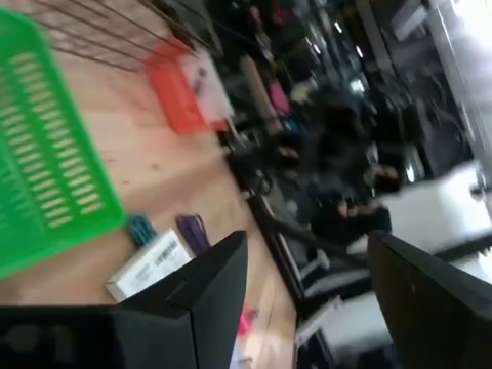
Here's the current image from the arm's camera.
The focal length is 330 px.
fingertip plane to the green basket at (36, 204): 4.6 inches
the green basket side relative to gripper (left/right): Left
